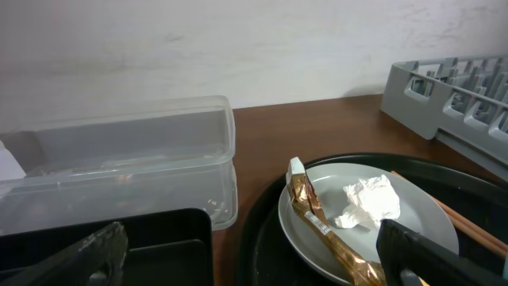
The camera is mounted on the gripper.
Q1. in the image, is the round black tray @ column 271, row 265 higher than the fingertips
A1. no

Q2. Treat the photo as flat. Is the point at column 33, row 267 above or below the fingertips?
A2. below

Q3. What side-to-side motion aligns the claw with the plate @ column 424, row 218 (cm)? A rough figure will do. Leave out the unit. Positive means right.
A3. 20

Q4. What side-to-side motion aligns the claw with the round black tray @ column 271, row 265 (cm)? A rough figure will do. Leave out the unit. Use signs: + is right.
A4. 2

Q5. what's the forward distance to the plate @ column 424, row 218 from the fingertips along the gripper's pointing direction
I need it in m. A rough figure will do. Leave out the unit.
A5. 0.16

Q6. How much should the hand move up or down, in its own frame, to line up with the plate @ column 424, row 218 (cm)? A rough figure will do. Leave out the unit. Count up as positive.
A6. -14

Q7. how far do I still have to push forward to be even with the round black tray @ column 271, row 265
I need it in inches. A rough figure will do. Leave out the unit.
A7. 4

